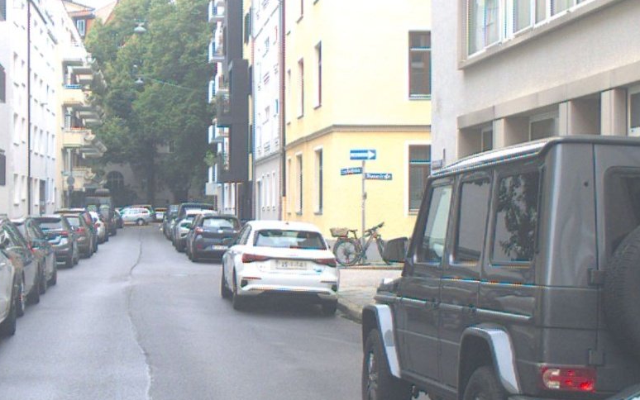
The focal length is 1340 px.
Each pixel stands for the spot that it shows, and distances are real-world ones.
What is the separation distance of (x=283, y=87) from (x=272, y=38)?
14.6 feet

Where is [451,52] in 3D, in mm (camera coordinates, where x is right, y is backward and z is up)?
(2445, -25376, 2627)

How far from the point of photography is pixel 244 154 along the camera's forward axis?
69.9 meters

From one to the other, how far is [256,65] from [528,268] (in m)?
59.1

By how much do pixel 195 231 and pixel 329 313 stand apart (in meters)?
20.5

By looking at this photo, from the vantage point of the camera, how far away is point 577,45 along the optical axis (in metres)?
18.2

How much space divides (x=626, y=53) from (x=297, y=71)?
33276mm

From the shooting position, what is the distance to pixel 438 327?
29.5 feet

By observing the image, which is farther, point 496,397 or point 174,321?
point 174,321

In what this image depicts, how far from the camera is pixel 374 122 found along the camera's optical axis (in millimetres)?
40857

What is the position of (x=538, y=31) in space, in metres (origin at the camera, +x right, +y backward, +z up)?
(3.12, -19.63, 2.30)

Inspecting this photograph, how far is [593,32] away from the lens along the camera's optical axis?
58.0 ft

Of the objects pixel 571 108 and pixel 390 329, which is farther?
pixel 571 108

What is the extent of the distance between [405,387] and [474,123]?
44.4ft

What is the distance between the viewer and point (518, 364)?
7190 millimetres

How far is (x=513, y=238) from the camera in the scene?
24.6ft

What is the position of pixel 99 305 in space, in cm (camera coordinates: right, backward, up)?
(-365, -2190, -167)

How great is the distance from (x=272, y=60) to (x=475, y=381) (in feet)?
167

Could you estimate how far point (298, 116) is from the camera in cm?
4934

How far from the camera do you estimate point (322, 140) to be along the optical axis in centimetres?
4307

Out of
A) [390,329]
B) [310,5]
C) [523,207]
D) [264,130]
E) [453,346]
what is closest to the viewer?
[523,207]

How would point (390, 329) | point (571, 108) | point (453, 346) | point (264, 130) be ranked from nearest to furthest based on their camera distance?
1. point (453, 346)
2. point (390, 329)
3. point (571, 108)
4. point (264, 130)

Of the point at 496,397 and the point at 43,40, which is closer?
the point at 496,397
